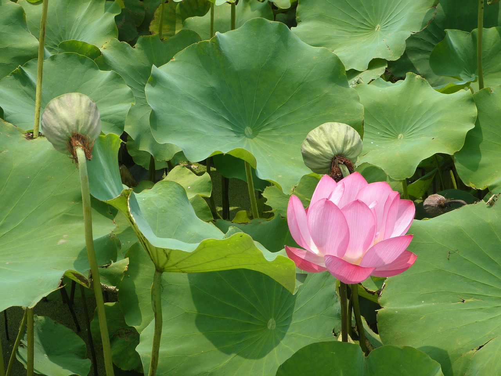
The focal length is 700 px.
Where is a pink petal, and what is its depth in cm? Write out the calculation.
Position in the image: (359, 229)
Endpoints: (357, 260), (361, 201)
Size in the image = √((361 − 357)² + (260 − 201)²) = 59 px
Real size ≈ 7.8 cm
Distance = focal length × real size / size in the image = 700 × 7.8 / 59 = 92.5 cm
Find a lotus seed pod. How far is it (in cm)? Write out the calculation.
Position in the image: (330, 147)
Endpoints: (302, 157), (359, 136)
Size in the image = √((359 − 302)² + (157 − 136)²) = 61 px
Real size ≈ 9.8 cm
Distance = focal length × real size / size in the image = 700 × 9.8 / 61 = 112.5 cm
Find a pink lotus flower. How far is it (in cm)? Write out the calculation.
Position in the image: (352, 229)
Endpoints: (289, 225), (411, 235)
Size in the image = √((411 − 289)² + (235 − 225)²) = 122 px
Real size ≈ 16.5 cm
Distance = focal length × real size / size in the image = 700 × 16.5 / 122 = 94.7 cm
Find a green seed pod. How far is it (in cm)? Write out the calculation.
Position in the image: (71, 122)
Endpoints: (44, 134), (97, 109)
Size in the image = √((97 − 44)² + (134 − 109)²) = 59 px
Real size ≈ 8.3 cm
Distance = focal length × real size / size in the image = 700 × 8.3 / 59 = 98.5 cm
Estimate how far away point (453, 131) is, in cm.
146.7
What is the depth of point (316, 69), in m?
1.474
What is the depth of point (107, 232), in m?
1.139
